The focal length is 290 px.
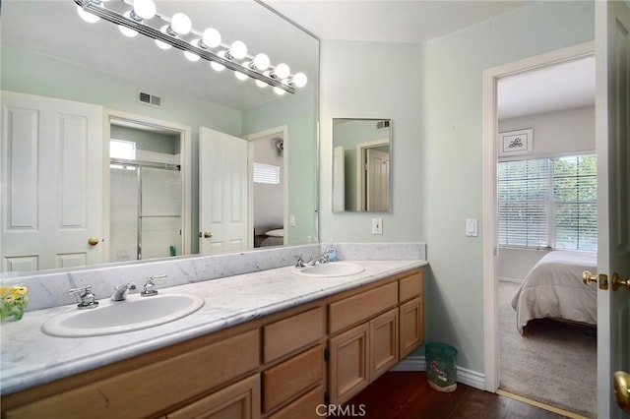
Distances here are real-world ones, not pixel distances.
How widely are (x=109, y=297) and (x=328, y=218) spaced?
4.66 ft

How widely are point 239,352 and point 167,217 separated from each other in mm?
784

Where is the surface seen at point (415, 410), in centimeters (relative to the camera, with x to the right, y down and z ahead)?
(60, 119, 174)

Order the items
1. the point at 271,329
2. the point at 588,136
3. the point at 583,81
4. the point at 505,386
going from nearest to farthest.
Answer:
the point at 271,329 < the point at 505,386 < the point at 583,81 < the point at 588,136

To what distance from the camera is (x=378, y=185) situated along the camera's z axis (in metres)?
2.22

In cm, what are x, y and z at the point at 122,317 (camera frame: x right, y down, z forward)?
(-74, 42, 114)

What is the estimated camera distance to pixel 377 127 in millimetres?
2225

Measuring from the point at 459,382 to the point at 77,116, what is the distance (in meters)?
2.66

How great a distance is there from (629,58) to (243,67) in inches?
71.8

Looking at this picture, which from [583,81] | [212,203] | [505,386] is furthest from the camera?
[583,81]

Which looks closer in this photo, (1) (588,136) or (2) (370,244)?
(2) (370,244)

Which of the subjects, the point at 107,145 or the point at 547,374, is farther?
the point at 547,374

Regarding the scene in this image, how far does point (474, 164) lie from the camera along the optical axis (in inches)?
78.9

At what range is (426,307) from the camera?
2.21m

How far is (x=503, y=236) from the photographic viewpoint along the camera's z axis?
4867mm

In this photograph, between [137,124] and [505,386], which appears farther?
[505,386]

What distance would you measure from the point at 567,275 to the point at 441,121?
198 centimetres

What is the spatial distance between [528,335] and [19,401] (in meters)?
3.49

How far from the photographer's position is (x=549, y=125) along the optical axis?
4.37m

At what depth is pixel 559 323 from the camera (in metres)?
3.06

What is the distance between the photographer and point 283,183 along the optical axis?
6.88 feet

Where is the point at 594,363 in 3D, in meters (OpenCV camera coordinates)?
(2.10, 1.16, 2.21)

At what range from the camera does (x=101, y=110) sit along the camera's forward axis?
1.28 metres
